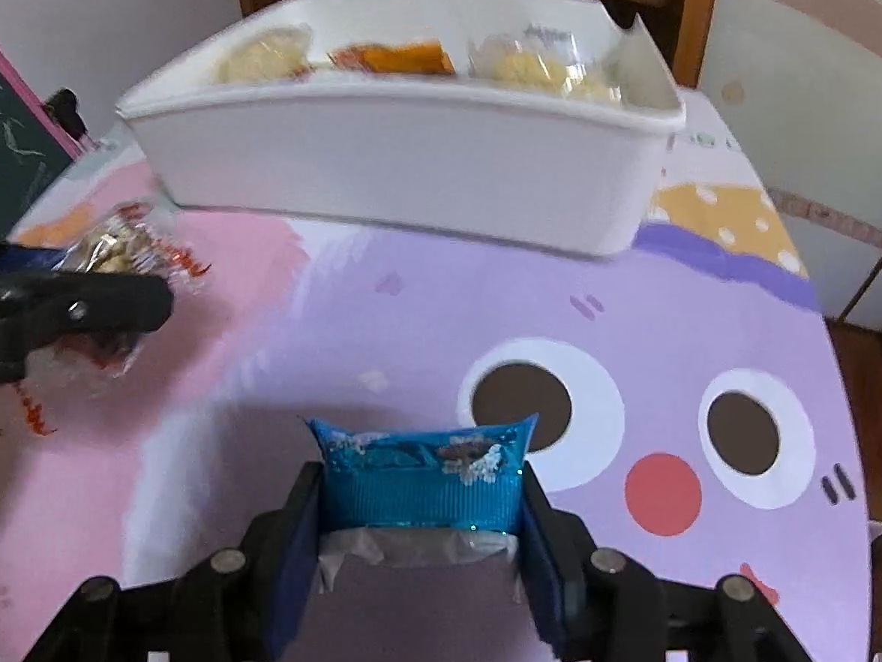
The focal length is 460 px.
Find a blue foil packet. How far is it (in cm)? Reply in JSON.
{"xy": [457, 478], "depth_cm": 9.1}
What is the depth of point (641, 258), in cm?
21.7
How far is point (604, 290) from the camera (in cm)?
20.6
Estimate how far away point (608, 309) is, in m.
0.199
